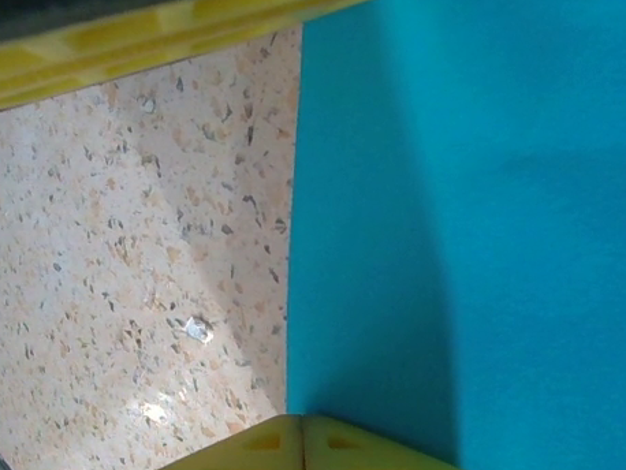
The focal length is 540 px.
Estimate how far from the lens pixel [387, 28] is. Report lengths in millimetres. About 70mm from the camera.
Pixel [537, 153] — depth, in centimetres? It's 6.4cm away.
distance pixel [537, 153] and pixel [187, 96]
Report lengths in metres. It comes to 0.063m.
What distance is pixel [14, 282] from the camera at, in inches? That's 6.8in.
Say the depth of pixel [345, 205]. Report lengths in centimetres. It's roughly 8.0cm from the lens.
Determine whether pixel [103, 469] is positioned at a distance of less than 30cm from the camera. yes
